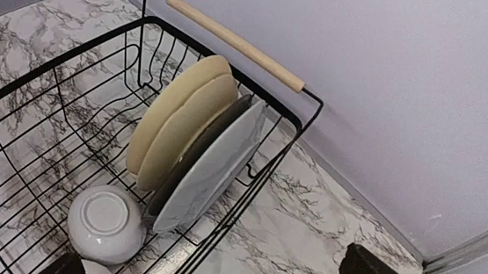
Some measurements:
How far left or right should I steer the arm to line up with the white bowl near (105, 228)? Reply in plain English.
Estimate: 12.4 centimeters left.

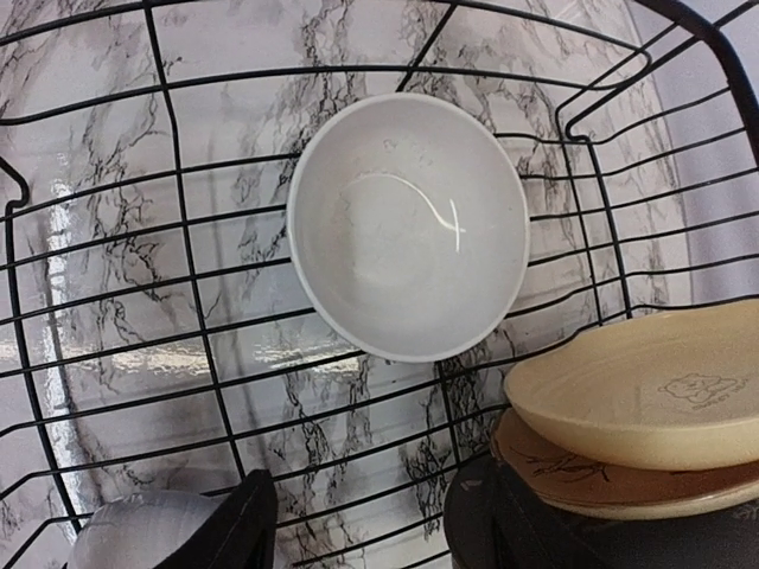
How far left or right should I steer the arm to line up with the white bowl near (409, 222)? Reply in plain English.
Estimate: 1.8 centimeters right.

